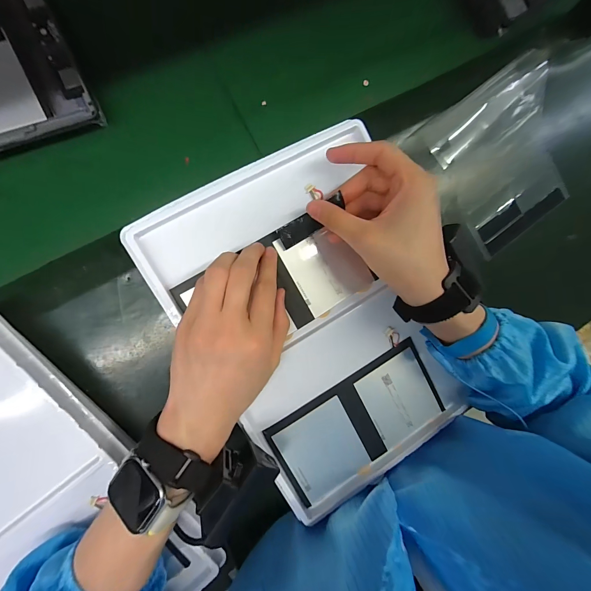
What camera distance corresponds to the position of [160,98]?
308mm

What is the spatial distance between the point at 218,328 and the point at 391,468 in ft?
0.773

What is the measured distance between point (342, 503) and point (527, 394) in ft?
0.646

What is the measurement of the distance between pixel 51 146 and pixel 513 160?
1.667 feet

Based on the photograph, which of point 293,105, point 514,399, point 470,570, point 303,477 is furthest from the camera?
point 293,105

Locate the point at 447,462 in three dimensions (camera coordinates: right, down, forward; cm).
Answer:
(13.9, 15.3, 27.2)

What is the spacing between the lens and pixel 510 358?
0.249 meters

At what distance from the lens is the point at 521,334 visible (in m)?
0.260

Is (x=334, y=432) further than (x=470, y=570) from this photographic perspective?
Yes

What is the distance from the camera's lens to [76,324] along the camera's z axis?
0.292 m

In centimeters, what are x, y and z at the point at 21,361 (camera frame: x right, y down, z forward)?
(-22.7, 5.5, 25.1)

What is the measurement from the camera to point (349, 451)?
0.308 meters

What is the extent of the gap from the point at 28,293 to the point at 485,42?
57.4 cm

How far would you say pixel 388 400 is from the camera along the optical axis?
1.009ft

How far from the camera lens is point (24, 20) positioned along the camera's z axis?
0.263 meters

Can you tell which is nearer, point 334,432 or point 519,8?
point 334,432

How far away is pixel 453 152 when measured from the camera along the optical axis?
359 mm

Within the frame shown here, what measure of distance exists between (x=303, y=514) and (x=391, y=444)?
0.362ft

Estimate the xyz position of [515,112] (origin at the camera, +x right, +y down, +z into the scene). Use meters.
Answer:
(0.262, -0.218, 0.348)

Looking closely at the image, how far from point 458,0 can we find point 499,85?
0.130 meters

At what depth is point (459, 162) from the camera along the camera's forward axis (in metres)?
0.363

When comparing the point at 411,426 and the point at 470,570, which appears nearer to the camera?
the point at 470,570

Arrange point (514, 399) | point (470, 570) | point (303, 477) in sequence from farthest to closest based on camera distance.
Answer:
point (303, 477)
point (514, 399)
point (470, 570)
